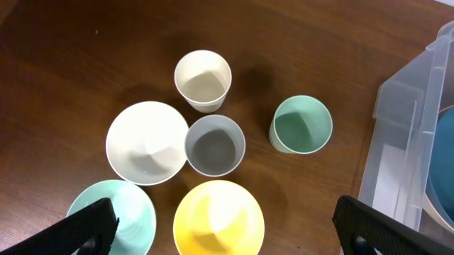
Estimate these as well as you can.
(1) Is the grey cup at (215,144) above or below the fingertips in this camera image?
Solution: above
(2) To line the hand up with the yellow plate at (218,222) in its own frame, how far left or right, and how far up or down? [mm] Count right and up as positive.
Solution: -14, -208
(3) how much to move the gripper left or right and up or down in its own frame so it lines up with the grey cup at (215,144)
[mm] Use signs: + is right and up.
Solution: -19, -113
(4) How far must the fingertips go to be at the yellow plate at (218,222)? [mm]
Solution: 274
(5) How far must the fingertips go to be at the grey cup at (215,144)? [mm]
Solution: 274
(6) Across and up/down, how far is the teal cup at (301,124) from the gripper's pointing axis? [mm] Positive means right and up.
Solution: 120, -85
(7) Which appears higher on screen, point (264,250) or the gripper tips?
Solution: the gripper tips
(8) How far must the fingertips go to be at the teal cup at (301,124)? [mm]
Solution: 303
